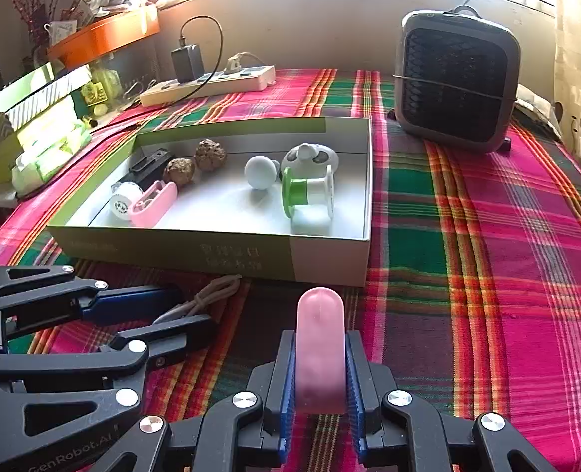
Measured from the camera, the plaid-covered counter at [519, 253] is 16.2 cm away.
Measured from the camera, the spot at [554, 166] is 23.9 cm away.
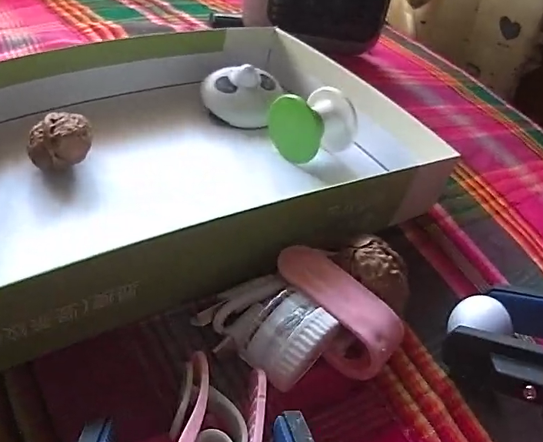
Measured from the camera, the green spool at [307, 128] is 21.5 cm away.
Measured from the camera, the walnut at [61, 139] is 17.3 cm away.
